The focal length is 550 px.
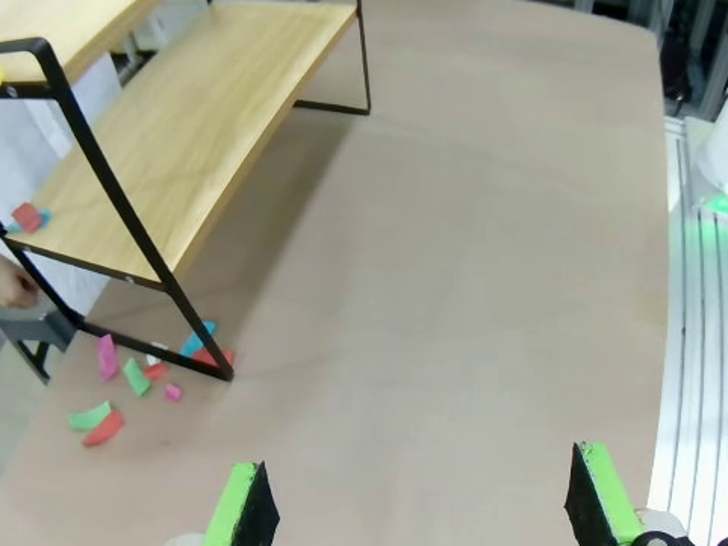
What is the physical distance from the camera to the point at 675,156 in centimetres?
82.8

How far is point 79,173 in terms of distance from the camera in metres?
0.459

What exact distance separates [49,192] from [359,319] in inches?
12.72

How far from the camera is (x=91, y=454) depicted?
18.41 inches

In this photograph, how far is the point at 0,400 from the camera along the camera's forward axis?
1.455 m

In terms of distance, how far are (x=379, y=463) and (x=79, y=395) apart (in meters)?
0.315

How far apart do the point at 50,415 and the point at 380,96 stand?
0.577 metres

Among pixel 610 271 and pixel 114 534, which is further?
pixel 610 271

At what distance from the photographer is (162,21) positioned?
48.87 inches

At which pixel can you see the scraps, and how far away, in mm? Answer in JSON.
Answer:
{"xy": [136, 386], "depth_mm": 506}

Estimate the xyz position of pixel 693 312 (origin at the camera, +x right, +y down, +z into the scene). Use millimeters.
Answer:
(452, 49, 660)

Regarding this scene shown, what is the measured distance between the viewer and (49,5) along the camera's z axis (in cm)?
29.4

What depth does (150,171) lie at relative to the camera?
44.7cm

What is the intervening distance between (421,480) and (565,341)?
0.192 m

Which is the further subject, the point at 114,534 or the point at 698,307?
the point at 698,307

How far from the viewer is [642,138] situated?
0.658 m

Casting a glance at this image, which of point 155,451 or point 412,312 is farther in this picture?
point 412,312

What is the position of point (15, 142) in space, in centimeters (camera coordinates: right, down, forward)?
(-43.9, -16.9, 58.5)
